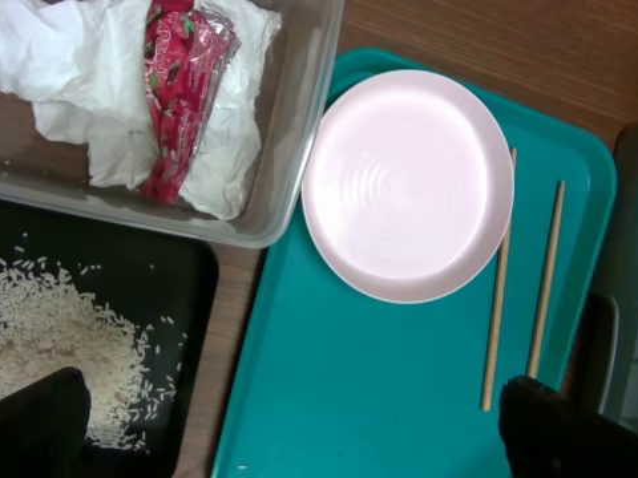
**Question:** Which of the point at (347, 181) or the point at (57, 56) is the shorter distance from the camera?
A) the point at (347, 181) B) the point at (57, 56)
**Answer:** B)

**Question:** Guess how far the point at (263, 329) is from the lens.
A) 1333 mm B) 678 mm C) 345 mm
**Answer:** C)

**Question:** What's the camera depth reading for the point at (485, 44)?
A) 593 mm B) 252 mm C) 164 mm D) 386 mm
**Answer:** D)

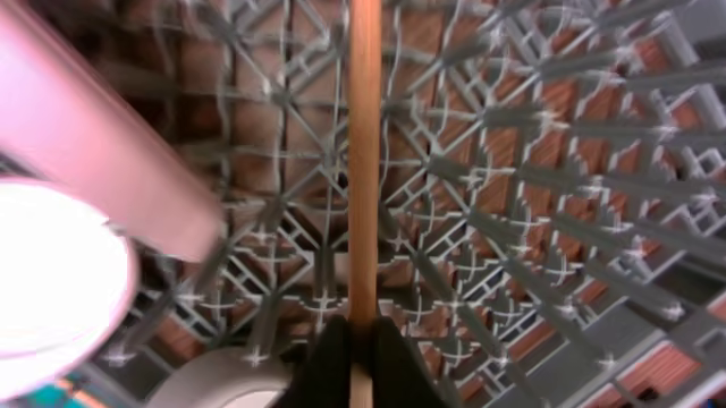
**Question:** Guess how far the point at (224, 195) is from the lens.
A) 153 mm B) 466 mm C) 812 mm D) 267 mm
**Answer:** D)

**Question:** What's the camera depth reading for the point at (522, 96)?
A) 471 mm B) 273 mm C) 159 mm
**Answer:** B)

